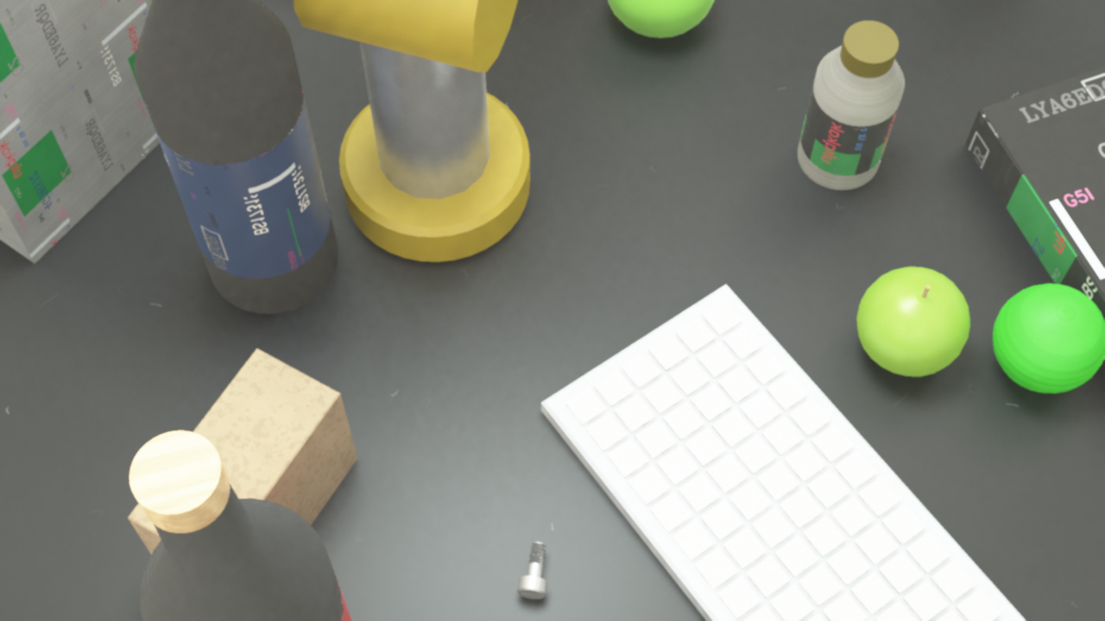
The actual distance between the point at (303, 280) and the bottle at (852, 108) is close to 32.3 cm.
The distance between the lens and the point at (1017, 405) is 85.4 cm.
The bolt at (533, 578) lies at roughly 78.8 cm from the camera.
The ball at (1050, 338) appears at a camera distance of 81.3 cm.
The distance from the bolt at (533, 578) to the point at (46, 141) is 36.0 cm.
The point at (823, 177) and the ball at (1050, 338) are 17.5 cm apart.
